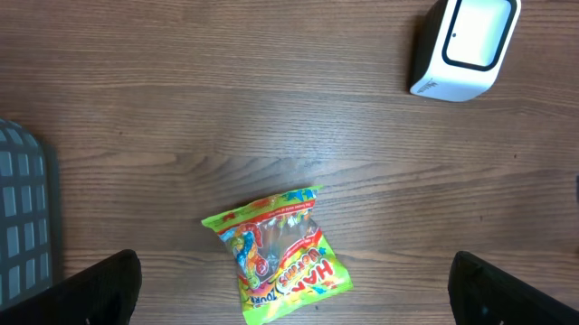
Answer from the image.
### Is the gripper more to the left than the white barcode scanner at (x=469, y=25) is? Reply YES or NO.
YES

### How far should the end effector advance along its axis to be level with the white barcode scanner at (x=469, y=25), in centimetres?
30.5 centimetres

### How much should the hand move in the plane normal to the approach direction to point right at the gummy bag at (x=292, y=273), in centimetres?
right by 0.2 centimetres, then down by 20.0 centimetres

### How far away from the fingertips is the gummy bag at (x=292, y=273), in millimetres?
272 millimetres

